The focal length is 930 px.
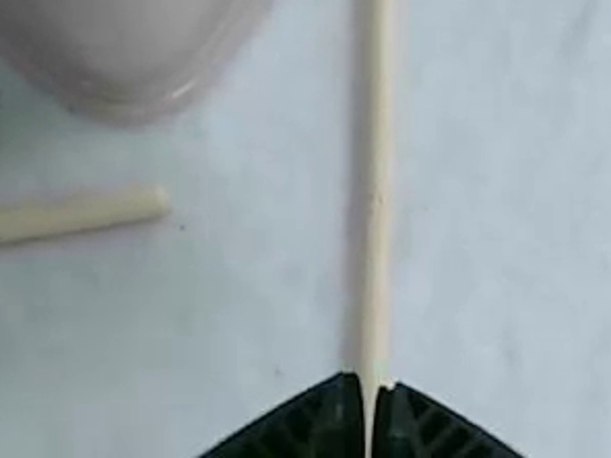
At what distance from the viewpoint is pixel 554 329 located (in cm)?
17.8

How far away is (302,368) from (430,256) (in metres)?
0.032

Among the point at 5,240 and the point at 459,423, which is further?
the point at 5,240

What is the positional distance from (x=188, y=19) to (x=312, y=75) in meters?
0.029

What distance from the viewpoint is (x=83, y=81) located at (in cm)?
17.7

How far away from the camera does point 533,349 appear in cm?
17.7

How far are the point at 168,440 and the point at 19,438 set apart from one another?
0.99 inches

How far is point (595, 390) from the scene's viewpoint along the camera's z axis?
177mm

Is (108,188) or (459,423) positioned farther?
(108,188)

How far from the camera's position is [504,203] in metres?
0.180

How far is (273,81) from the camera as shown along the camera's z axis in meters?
0.181

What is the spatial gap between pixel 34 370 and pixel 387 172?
0.073 m

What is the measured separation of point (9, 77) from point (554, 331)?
0.111 metres

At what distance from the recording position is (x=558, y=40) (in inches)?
7.27

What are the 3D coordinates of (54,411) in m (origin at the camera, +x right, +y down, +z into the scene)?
(-0.044, 0.033, 0.171)

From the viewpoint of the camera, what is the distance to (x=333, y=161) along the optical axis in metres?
0.179

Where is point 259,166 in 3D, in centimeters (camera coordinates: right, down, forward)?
(-0.9, -1.2, 17.8)

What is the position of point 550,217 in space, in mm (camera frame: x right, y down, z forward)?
(48, -2, 180)

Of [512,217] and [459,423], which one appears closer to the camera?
[459,423]

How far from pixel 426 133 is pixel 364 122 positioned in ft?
0.040

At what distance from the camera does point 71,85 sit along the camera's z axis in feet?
0.585
